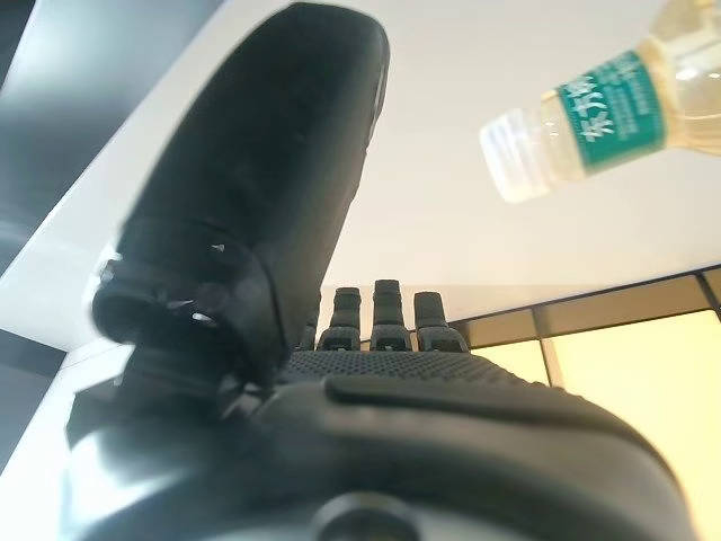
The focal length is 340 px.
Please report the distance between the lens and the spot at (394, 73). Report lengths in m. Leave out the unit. 0.308
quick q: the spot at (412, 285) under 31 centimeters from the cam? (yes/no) no
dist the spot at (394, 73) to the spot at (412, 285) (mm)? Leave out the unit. 353
